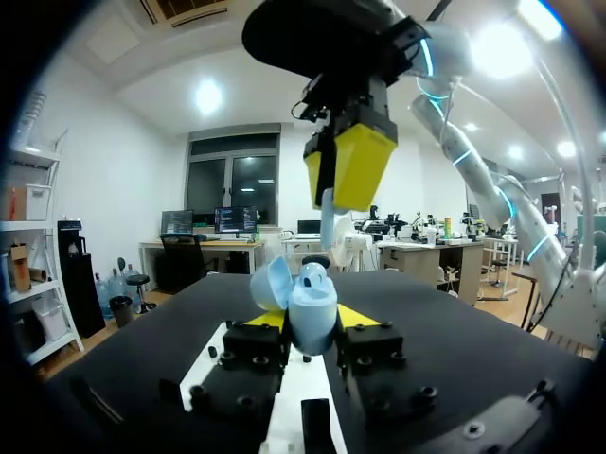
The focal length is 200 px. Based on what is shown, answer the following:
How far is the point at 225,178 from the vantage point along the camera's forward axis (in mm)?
2776

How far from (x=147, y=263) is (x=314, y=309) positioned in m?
2.81

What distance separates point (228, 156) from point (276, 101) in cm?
117.9

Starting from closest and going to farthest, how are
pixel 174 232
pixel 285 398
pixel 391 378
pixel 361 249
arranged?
1. pixel 391 378
2. pixel 285 398
3. pixel 361 249
4. pixel 174 232

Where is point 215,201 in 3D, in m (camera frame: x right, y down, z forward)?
(-1.472, -0.446, 2.775)

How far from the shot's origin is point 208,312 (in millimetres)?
330

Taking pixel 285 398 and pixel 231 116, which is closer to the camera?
pixel 285 398

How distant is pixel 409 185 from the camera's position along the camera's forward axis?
267.9 cm

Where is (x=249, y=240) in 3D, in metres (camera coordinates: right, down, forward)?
(-0.671, 0.104, 2.076)

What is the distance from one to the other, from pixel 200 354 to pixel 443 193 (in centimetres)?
350.6

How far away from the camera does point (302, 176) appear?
2.74 metres

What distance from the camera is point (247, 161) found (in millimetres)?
2799

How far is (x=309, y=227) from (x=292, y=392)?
2359mm

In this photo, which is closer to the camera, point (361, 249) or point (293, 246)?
point (361, 249)

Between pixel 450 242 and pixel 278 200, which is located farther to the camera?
pixel 278 200

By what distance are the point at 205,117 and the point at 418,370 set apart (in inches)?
123.68

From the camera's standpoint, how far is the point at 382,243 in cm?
158.5

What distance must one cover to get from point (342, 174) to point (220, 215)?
2479mm

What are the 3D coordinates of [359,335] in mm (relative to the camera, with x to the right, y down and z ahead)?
(21, 45, 76)

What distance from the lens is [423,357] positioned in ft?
0.61

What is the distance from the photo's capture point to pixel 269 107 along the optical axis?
7.290 feet

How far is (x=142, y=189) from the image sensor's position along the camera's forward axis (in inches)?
72.43

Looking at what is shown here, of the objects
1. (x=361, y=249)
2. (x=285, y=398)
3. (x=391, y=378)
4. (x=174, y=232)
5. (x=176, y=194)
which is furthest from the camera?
(x=176, y=194)
